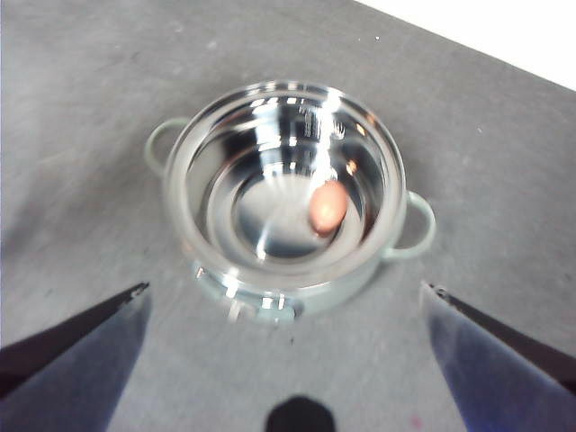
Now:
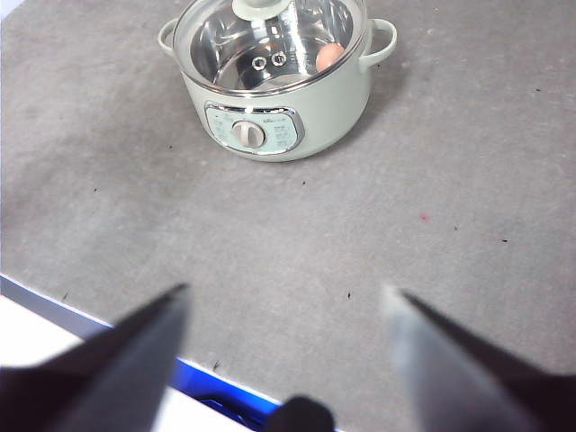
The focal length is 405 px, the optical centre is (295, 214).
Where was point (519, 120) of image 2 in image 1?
[540, 314]
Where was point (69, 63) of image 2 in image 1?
[36, 91]
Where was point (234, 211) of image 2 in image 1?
[207, 363]
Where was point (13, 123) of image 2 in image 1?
out of view
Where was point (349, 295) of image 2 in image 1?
out of view
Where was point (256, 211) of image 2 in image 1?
[233, 369]
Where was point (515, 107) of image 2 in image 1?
[539, 295]
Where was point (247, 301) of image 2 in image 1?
out of view
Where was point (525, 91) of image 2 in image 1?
[553, 275]
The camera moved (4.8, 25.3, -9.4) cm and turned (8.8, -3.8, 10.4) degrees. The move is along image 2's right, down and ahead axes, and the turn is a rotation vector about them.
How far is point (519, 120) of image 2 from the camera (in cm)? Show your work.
Match in image 1: (540, 314)
Lens distortion: small
Without the rotation = (540, 314) rotated by (-8.8, 3.8, -10.4) degrees = (612, 335)
Parallax in y = 335 - 120 = 215 px
Pixels from centre = 335 - 214 = 121 px
Depth = (focal length × move down - pixels from centre × move ahead) / parallax = (405 × 25.3 - 121 × (-9.4)) / 215 = (10246.5 - (-1137.4)) / 215 = 11383.9 / 215 = 52.9 cm
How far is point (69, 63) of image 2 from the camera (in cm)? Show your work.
Match in image 1: (36, 91)
Lens distortion: small
Without the rotation = (36, 91) rotated by (-8.8, 3.8, -10.4) degrees = (67, 202)
Parallax in y = 202 - 63 = 139 px
Pixels from centre = 202 - 214 = -12 px
Depth = (focal length × move down - pixels from centre × move ahead) / parallax = (405 × 25.3 - (-12) × (-9.4)) / 139 = (10246.5 - 112.8) / 139 = 10133.7 / 139 = 72.9 cm
